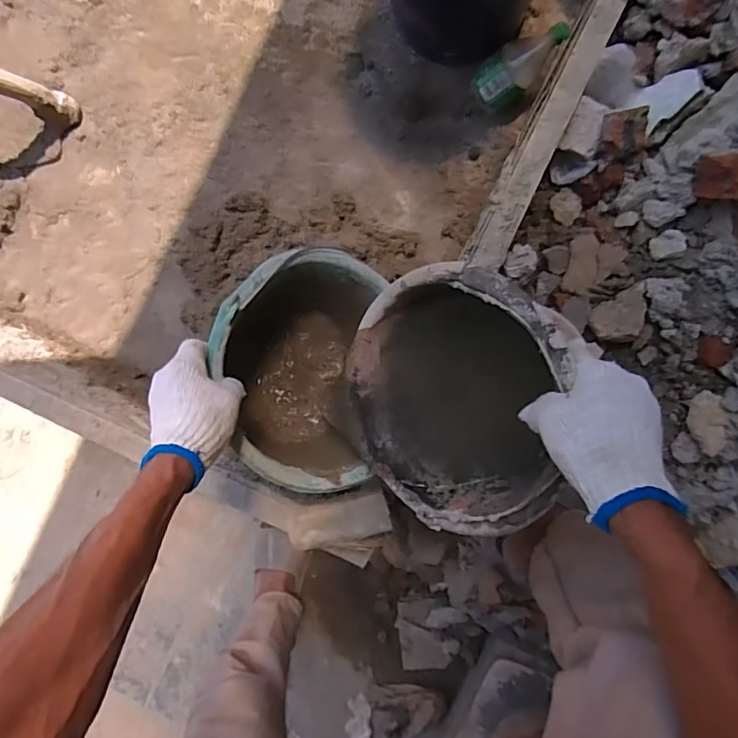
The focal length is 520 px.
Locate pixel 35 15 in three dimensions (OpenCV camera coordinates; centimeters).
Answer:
(-66.5, -70.4, 103.4)

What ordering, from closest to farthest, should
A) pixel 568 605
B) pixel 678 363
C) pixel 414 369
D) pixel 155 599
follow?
1. pixel 568 605
2. pixel 414 369
3. pixel 678 363
4. pixel 155 599

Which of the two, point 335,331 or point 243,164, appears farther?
point 243,164

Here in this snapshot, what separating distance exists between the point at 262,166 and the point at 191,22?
30.2 cm

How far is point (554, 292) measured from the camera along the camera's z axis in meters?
0.750

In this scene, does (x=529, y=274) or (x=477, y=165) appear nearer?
(x=529, y=274)

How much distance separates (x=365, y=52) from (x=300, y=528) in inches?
34.98

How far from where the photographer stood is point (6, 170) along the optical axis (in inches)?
40.67

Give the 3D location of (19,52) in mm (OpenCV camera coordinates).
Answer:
(-706, -638, 1049)

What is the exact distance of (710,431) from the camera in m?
0.658

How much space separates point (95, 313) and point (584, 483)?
0.993 meters

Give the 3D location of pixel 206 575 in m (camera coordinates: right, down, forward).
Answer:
(-0.340, 0.431, 1.085)

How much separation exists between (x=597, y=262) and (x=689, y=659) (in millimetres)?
553

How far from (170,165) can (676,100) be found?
2.898ft

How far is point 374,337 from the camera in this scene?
56.7 cm

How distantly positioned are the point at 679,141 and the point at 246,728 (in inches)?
34.80

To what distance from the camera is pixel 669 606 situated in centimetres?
31.2

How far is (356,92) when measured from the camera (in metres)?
1.029

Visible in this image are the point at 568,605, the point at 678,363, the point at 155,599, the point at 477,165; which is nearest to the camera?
the point at 568,605

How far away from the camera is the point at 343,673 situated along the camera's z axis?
3.463 ft

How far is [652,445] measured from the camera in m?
0.363

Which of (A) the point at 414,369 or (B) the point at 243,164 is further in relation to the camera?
(B) the point at 243,164

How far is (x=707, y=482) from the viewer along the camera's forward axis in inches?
27.93
